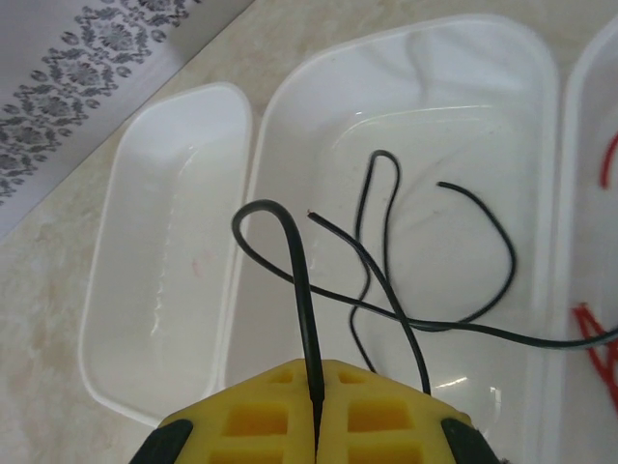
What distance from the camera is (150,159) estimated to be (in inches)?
14.03

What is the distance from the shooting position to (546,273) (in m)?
0.146

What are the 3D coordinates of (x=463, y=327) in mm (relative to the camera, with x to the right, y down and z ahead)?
(87, 52, 215)

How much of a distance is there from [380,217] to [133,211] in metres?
0.228

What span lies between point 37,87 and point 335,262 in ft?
1.247

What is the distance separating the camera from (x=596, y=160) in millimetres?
194

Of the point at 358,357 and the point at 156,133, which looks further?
the point at 156,133

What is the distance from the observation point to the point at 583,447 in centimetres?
17.2

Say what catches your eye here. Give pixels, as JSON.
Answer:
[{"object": "black cable", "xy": [384, 282]}]

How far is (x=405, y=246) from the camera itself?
24.4 centimetres

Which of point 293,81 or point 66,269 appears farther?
point 66,269

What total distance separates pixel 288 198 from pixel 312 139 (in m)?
0.048

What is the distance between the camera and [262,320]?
24.5cm

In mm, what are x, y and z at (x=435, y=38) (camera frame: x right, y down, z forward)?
(67, -105, 200)

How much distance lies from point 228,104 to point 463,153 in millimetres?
177

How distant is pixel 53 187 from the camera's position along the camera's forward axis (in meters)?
0.534

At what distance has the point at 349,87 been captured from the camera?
0.820 ft

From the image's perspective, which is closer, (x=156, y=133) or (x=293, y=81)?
(x=293, y=81)
